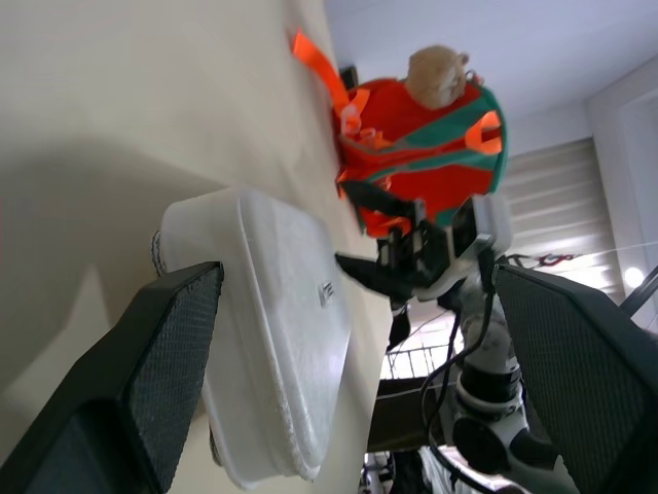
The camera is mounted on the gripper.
1. please estimate depth for the spot at pixel (399, 128)
Measure in centimetres. Roughly is fine.
About 54 cm.
2. Find the depth of the spot at pixel (393, 210). Measure in centimetres. Roughly is fine.
36 cm.
3. Quick one: the box near (279, 340) or the spot at pixel (469, 334), which is farther out from the camera?
The more distant is the spot at pixel (469, 334).
4. How far away does the spot at pixel (270, 398) sit from the point where this was shot? Measure in centimetres. Roughly is fine.
11 cm or so.
5. Estimate depth: the spot at pixel (412, 249). Measure in centimetres. Roughly is fine.
The depth is 33 cm.
6. How far does the spot at pixel (270, 380) lie from the point of view of this shot? Measure in centimetres. Roughly is fine.
About 11 cm from the camera.
